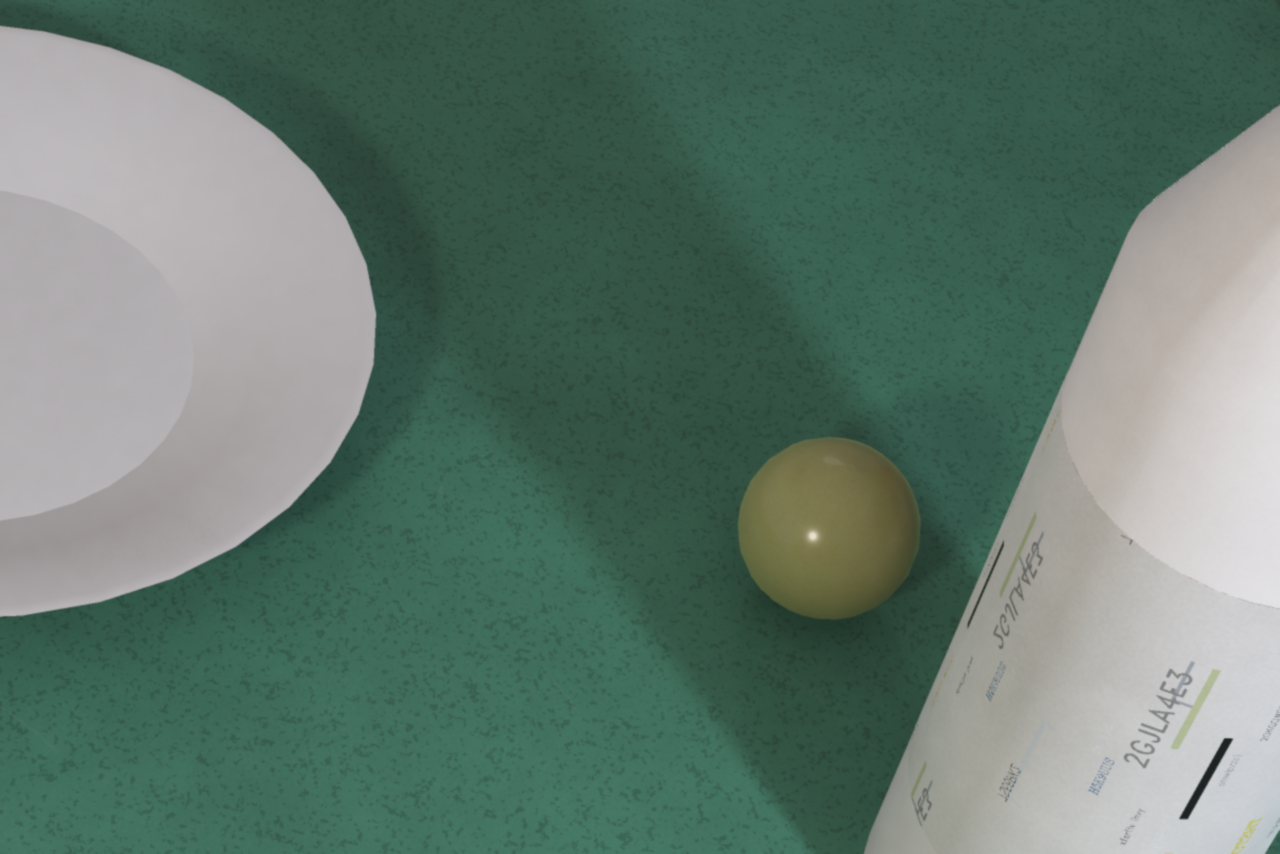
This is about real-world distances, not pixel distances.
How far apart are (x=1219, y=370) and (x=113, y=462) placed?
290 millimetres

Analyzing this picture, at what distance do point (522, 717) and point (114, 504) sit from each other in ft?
0.35

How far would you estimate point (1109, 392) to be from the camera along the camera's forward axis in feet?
1.64

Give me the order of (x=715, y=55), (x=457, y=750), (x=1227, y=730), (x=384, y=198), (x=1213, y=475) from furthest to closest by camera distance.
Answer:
(x=715, y=55)
(x=384, y=198)
(x=457, y=750)
(x=1227, y=730)
(x=1213, y=475)

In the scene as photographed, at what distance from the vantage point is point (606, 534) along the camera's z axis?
68.3 cm

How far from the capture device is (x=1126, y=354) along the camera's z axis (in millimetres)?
493

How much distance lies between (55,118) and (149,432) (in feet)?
0.34

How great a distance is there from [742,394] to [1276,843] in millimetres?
173

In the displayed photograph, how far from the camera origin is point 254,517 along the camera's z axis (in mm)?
637

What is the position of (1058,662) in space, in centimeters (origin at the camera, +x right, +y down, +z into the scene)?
(7.8, 4.4, 53.2)

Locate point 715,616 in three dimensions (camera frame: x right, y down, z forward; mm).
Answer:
(18, 45, 672)

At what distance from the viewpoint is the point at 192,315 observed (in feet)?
2.30

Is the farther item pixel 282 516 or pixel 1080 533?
pixel 282 516

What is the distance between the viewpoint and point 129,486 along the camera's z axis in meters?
0.66

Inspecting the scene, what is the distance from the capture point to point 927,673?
0.67m

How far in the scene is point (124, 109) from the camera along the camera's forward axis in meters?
0.73

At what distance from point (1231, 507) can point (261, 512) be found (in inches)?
9.45

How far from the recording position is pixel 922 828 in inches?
23.25

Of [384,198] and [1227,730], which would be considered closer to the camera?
[1227,730]

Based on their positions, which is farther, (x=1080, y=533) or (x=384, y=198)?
(x=384, y=198)

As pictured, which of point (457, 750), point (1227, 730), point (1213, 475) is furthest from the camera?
point (457, 750)

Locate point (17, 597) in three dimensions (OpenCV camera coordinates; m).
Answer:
(-0.134, 0.037, 0.611)

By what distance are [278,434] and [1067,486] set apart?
0.717 feet
